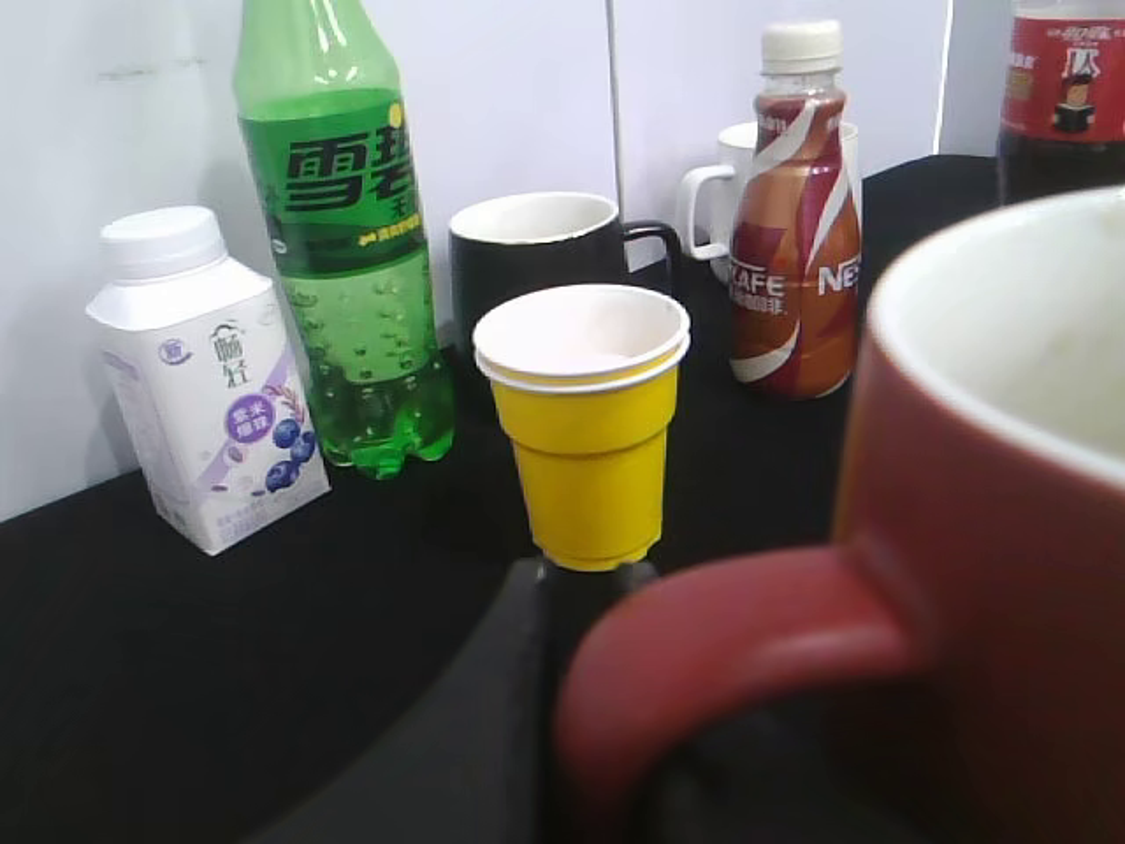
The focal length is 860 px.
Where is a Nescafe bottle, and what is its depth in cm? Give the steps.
Pixel: (795, 241)
Endpoints: (739, 210), (855, 210)
Apparent size = 855 − 739 = 116 px
Physical size ≈ 4.8 cm
Distance = focal length × physical size / apparent size = 860 × 4.8 / 116 = 35.6 cm
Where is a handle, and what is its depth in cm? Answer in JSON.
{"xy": [696, 176], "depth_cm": 49.4}
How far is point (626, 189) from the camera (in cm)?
53.9
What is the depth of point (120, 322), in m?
0.295
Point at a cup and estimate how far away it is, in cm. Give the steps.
Pixel: (587, 473)
Endpoints: (580, 285), (580, 570)
Apparent size = 570 − 285 = 285 px
Physical size ≈ 10.1 cm
Distance = focal length × physical size / apparent size = 860 × 10.1 / 285 = 30.5 cm
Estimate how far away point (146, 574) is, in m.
0.315
